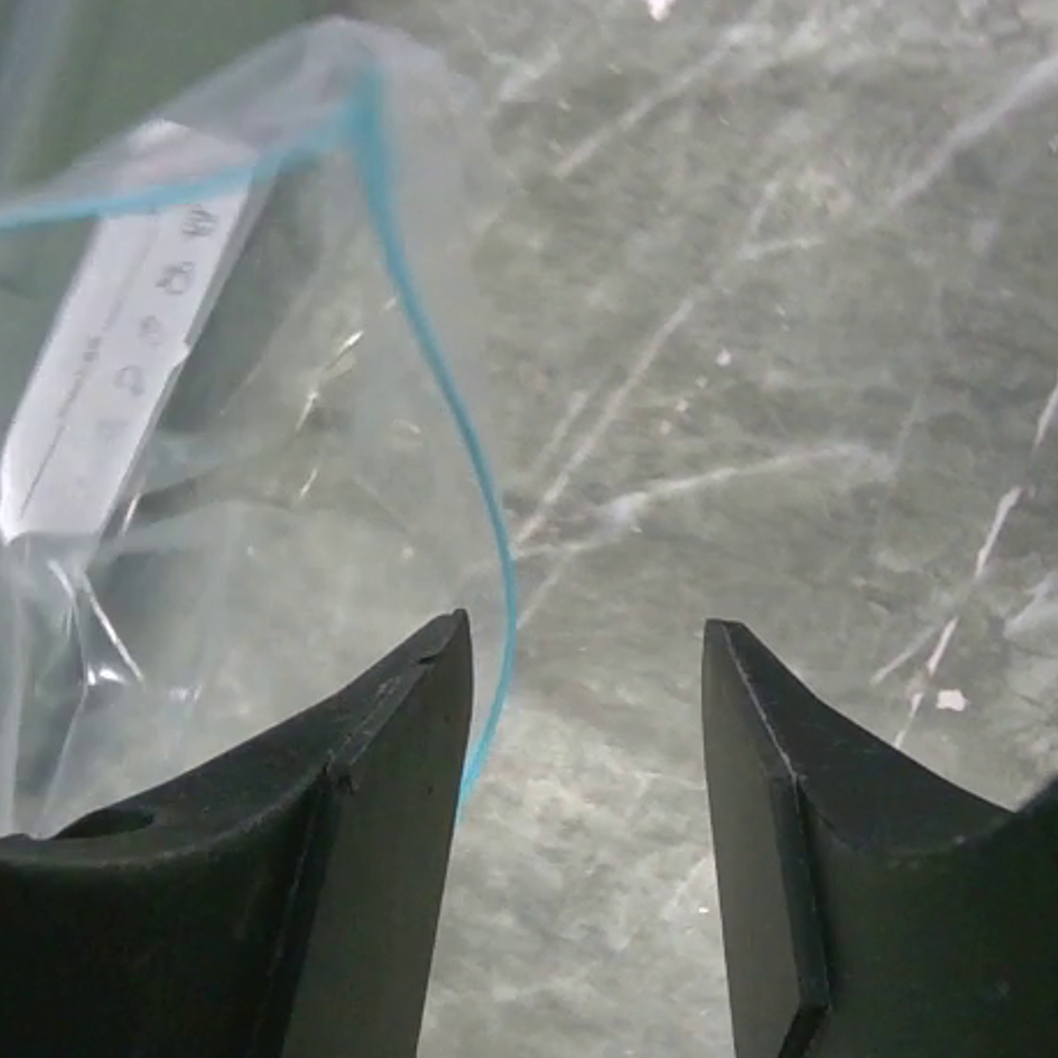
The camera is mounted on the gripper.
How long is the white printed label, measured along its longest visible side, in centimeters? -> 15.0
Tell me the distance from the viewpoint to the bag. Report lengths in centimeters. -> 42.8
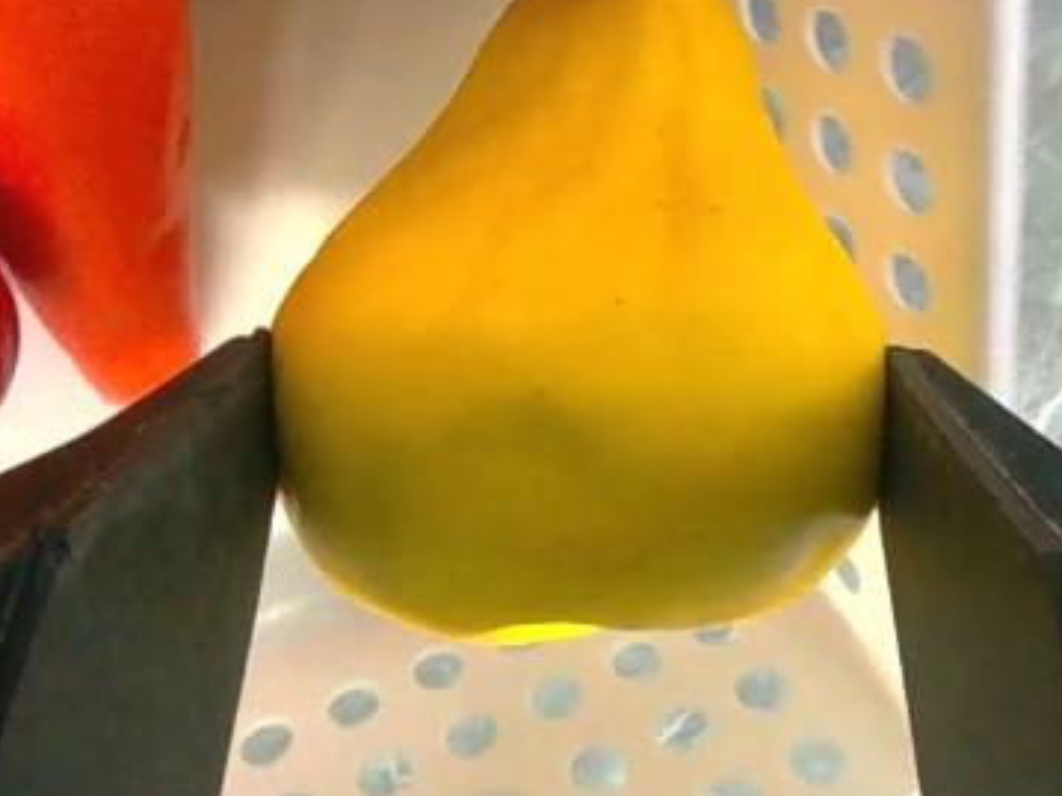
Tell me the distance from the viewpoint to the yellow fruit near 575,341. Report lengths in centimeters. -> 12.7
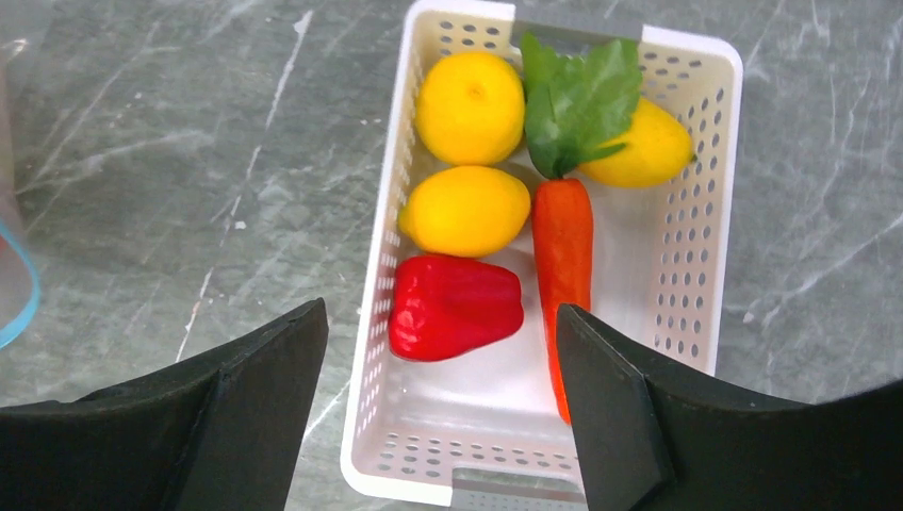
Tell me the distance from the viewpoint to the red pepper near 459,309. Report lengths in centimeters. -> 28.4
